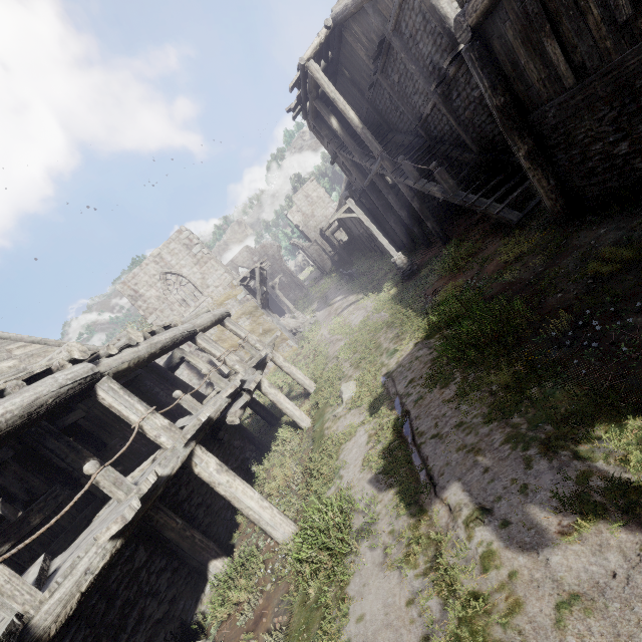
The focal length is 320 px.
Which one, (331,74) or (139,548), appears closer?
(139,548)

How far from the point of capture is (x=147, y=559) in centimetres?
622

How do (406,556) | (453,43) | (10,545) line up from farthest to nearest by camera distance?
(453,43)
(10,545)
(406,556)

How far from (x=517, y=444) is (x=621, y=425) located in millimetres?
1006

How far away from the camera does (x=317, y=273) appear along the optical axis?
176 ft

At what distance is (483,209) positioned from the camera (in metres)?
10.8

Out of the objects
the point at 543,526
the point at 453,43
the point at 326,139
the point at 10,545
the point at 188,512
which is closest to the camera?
the point at 543,526

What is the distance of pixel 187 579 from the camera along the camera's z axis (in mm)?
6445

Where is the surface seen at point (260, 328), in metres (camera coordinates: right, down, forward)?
(-4.16, 0.52, 22.00)

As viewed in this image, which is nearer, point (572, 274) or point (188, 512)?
point (572, 274)

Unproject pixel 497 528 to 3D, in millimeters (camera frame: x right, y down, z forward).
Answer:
(1794, 2111, 3271)

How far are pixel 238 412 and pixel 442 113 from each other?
13380mm

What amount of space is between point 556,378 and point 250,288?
80.2ft

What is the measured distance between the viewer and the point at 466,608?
2.91m

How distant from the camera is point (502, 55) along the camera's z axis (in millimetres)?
6566

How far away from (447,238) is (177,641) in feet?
52.9

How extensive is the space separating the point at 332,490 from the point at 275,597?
6.03 ft

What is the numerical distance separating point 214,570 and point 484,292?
889 cm

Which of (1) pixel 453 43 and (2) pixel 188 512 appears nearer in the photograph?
(2) pixel 188 512

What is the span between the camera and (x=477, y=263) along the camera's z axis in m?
10.5

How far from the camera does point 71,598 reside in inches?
132

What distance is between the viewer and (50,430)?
255 inches

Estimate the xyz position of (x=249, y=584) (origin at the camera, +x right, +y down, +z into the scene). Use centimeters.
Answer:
(-130, 479, 584)
